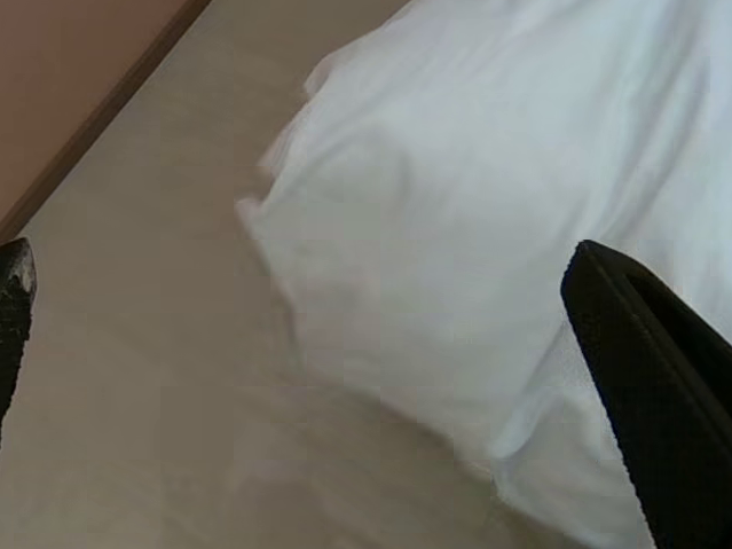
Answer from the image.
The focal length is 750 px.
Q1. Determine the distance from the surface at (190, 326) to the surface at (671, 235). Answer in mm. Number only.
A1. 743

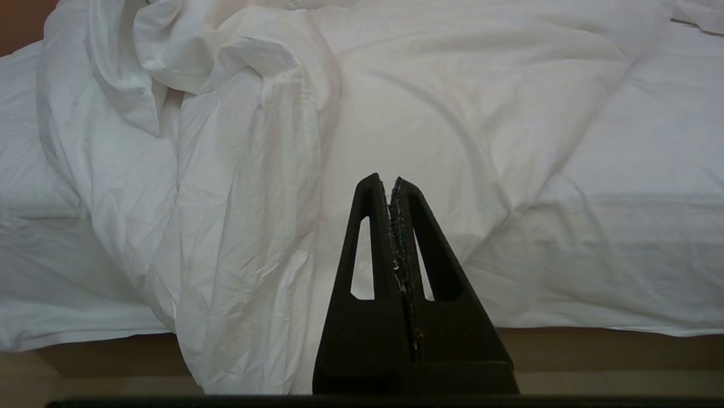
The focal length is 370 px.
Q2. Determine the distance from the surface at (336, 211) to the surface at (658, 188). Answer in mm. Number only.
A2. 391

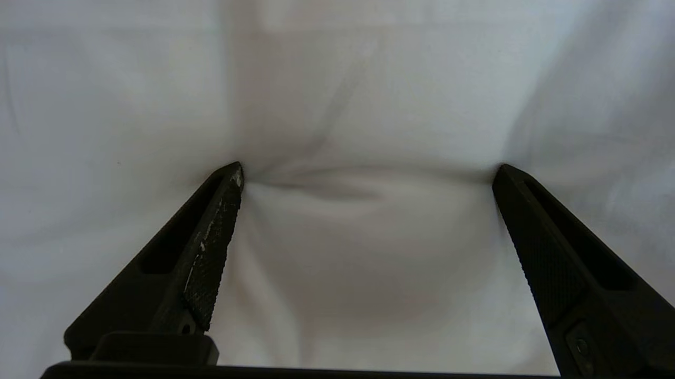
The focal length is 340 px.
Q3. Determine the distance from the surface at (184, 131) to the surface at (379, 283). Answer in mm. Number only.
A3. 96

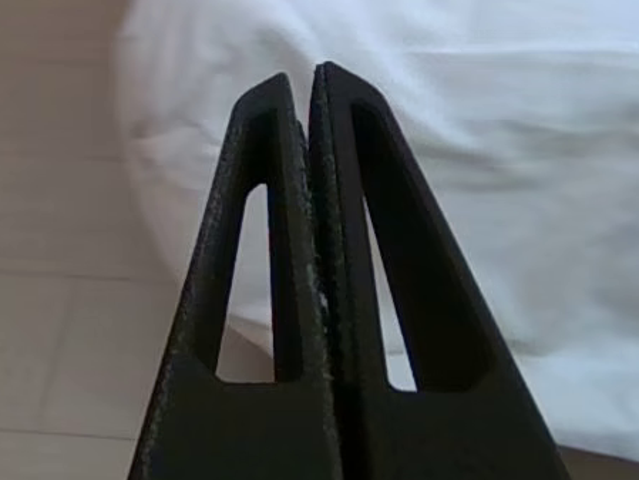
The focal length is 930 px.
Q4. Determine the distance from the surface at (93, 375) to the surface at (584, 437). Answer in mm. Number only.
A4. 516

